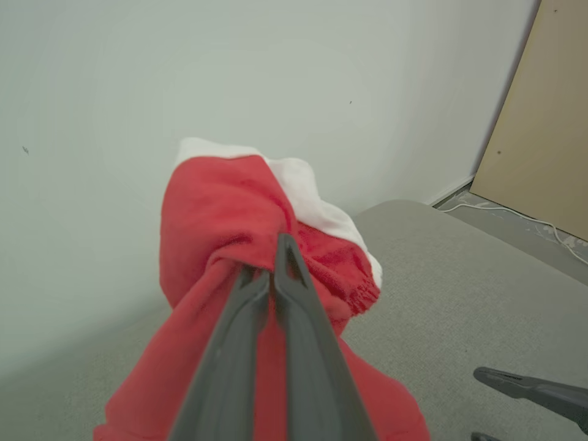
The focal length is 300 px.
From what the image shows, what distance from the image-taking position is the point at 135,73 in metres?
0.35

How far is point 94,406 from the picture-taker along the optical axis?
31.9 centimetres

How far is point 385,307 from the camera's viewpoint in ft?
1.47

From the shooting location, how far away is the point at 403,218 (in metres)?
0.66

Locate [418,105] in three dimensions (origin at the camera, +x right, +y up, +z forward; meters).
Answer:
(0.311, 0.292, 0.774)

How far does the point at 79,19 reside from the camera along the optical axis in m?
0.29

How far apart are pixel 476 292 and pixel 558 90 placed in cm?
97.9

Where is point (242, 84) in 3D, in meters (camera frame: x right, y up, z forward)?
(-0.078, 0.209, 0.449)

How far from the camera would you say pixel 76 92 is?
1.049 feet

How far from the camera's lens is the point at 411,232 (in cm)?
61.7

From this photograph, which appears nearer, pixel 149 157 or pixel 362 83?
pixel 149 157

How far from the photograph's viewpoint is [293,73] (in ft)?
1.63

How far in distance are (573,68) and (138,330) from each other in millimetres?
1406

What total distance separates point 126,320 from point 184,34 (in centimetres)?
45.7

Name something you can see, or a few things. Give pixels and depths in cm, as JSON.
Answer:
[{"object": "tan board", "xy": [581, 122], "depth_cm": 102.0}]

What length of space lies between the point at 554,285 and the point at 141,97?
2.237 feet

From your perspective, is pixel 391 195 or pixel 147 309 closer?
pixel 147 309

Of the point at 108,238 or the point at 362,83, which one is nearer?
the point at 108,238
